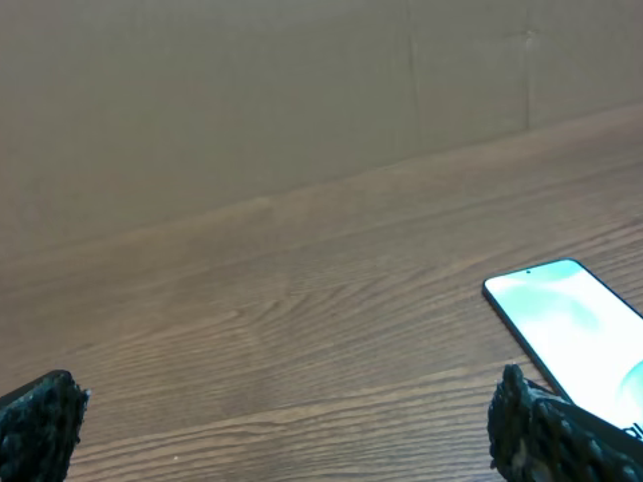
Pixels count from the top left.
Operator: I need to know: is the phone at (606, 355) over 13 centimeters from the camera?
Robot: yes
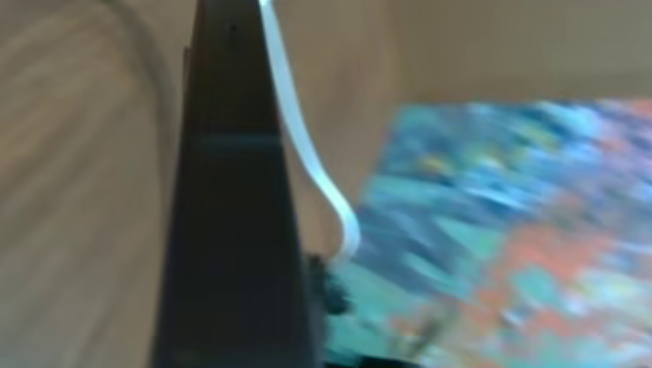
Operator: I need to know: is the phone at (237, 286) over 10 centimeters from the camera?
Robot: no
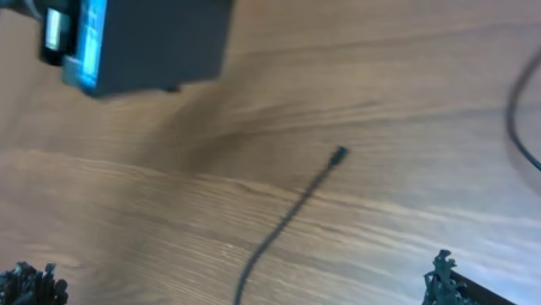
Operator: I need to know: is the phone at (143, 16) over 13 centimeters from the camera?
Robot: yes
